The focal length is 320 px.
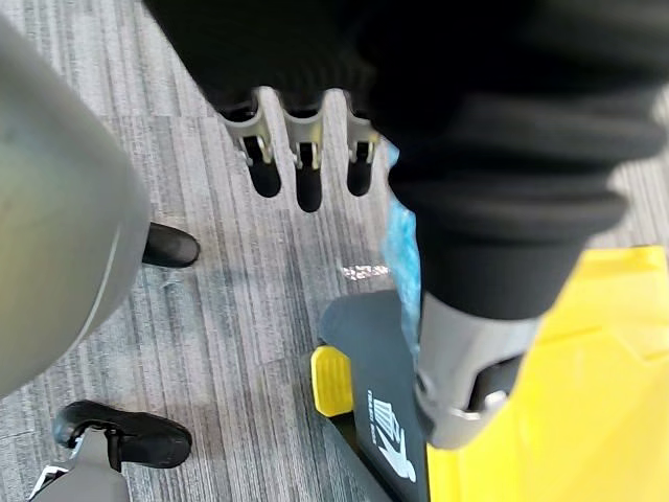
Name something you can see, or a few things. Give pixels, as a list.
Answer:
- large trash can (372,361)

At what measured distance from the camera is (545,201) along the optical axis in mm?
69

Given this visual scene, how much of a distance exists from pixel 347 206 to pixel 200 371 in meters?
0.42

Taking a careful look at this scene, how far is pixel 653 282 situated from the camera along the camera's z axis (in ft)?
0.97

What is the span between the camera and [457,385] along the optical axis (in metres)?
0.11

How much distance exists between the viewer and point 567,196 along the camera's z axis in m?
0.07

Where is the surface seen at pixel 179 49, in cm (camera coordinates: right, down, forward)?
(-3.6, -4.6, 6.9)

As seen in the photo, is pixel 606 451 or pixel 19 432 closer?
pixel 606 451

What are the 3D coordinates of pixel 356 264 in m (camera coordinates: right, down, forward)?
(0.028, 0.007, 0.657)

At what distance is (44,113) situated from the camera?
169 millimetres

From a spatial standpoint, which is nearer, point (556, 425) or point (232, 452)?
point (556, 425)

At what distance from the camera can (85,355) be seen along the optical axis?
1.611ft

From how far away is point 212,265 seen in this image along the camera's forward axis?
0.56m

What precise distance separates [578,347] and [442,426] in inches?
7.20

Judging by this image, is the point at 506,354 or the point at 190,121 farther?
the point at 190,121

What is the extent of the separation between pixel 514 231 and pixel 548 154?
1.7 centimetres

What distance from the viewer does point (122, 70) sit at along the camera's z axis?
541 mm

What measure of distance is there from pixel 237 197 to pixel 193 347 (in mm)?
279
